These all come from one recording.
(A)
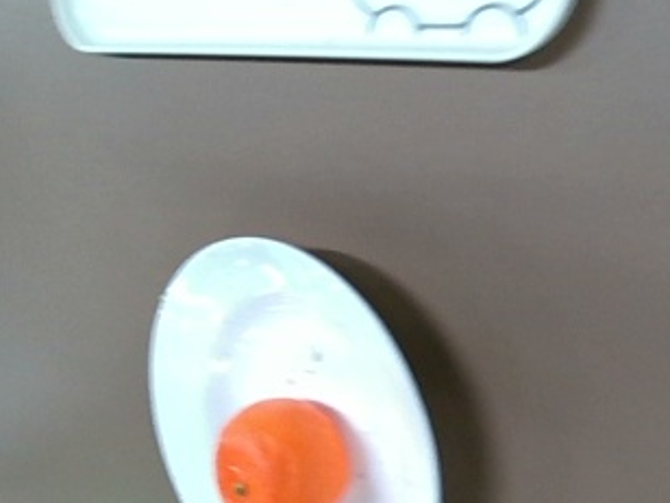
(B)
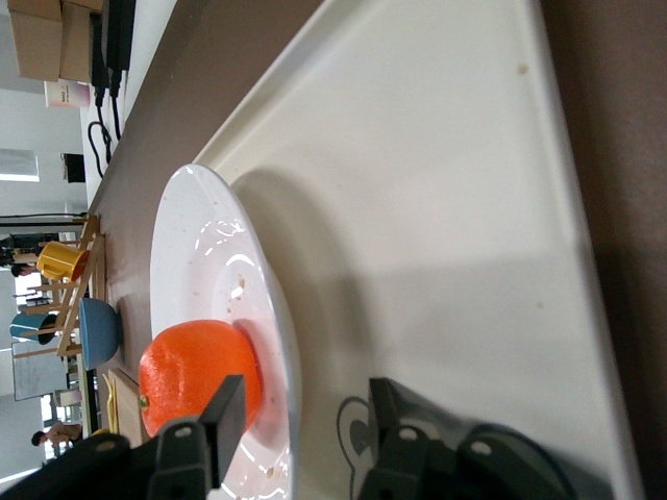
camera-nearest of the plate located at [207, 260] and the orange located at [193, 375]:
orange
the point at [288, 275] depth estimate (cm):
21.1
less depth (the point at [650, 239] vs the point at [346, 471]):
point at [650, 239]
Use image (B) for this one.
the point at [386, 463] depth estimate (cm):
10.1
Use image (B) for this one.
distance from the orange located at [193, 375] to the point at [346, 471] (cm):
8.8
